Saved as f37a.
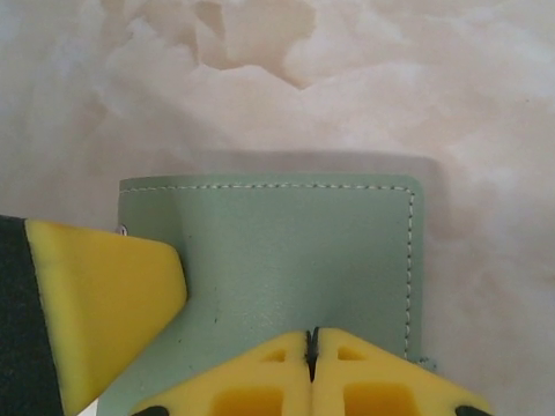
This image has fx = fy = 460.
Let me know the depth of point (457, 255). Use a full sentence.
Point (457, 255) is at a depth of 0.109 metres.
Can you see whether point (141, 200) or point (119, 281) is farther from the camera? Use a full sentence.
Comparing point (119, 281) and point (141, 200), the more distant object is point (141, 200).
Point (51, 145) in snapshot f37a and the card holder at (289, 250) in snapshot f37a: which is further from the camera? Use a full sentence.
Given point (51, 145) in snapshot f37a and the card holder at (289, 250) in snapshot f37a, the farther one from the lens is point (51, 145) in snapshot f37a.
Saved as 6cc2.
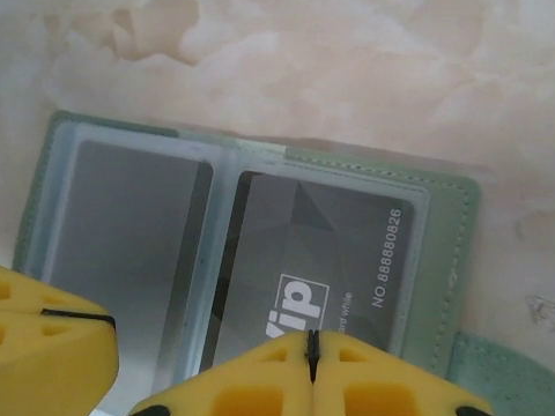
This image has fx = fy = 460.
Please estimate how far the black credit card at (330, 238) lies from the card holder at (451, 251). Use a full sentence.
A string stretched from the black credit card at (330, 238) to the card holder at (451, 251) would measure 0.035 metres.
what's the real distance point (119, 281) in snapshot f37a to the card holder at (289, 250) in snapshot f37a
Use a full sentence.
In the real scene, point (119, 281) in snapshot f37a and the card holder at (289, 250) in snapshot f37a are separated by 0.040 metres, point to point.
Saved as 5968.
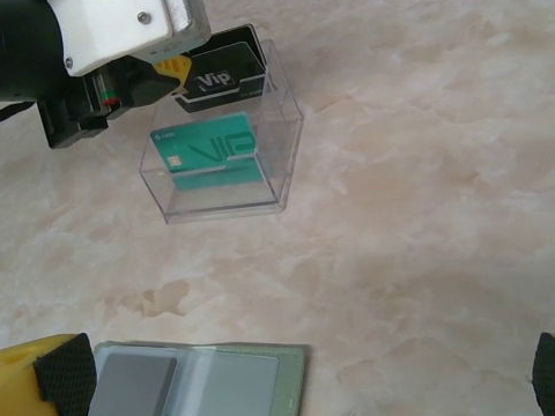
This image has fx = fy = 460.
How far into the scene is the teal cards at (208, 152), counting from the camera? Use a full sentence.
The z-distance from the camera to the teal cards at (208, 152) is 0.346 metres.
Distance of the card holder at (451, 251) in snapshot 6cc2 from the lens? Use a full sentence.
The card holder at (451, 251) in snapshot 6cc2 has a depth from the camera of 0.125 metres.
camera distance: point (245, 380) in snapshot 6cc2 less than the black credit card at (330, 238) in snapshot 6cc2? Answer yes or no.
yes
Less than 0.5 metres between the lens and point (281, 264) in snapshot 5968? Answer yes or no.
yes
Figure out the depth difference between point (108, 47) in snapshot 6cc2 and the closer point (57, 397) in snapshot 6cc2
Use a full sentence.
Seen from the camera, point (108, 47) in snapshot 6cc2 lies further off than point (57, 397) in snapshot 6cc2 by about 0.082 metres.
